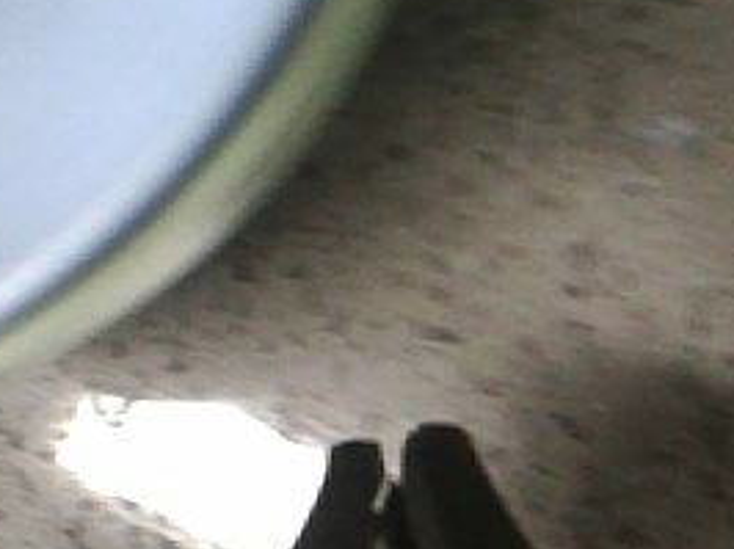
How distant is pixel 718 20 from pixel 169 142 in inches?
3.13

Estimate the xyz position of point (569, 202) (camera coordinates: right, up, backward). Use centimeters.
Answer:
(2.4, 0.9, -16.1)

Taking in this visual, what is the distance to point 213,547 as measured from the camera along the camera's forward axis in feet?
0.557

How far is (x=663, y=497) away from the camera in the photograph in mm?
156

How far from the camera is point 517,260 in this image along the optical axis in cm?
16.2

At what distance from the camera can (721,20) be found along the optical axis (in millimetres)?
158

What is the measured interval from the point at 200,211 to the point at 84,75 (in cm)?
5.5

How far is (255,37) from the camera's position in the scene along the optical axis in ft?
0.346

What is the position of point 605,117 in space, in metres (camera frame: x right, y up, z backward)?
(0.029, 0.019, -0.161)

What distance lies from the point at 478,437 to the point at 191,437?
0.119ft

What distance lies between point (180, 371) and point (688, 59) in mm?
73

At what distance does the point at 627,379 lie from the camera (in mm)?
158

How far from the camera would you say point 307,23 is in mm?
108

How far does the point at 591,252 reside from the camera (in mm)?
160

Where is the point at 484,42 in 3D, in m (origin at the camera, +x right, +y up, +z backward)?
(0.014, 0.028, -0.165)

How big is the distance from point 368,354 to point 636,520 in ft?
0.120

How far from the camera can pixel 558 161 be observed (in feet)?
0.531
